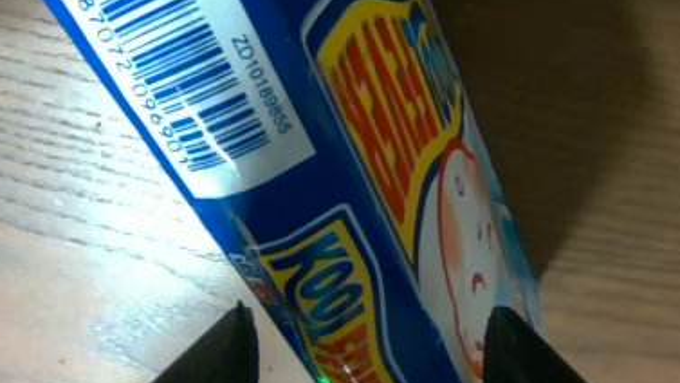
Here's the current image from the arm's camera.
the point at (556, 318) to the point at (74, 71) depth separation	3.5 centimetres
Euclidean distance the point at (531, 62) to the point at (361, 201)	11.1 centimetres
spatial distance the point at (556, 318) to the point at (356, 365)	15.2 centimetres
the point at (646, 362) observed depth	22.0 centimetres
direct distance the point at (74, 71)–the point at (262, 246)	13.2 centimetres
